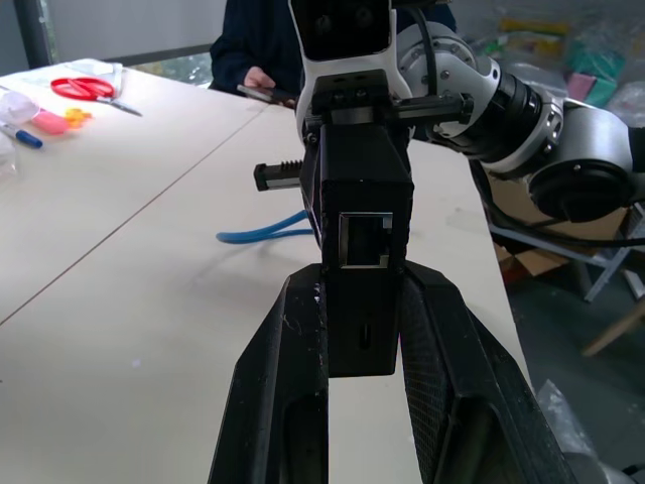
the spot at (359, 192) depth from viewpoint (inches) = 3.5
estimated depth of the spot at (438, 408) (inches) = 2.5
camera-to-spot at (547, 209) distance (inches) = 11.1
the spot at (310, 320) or the spot at (425, 94) in front = spot at (310, 320)
the spot at (537, 100) camera range (inches) = 10.0
the spot at (90, 233) depth (inches) = 14.0
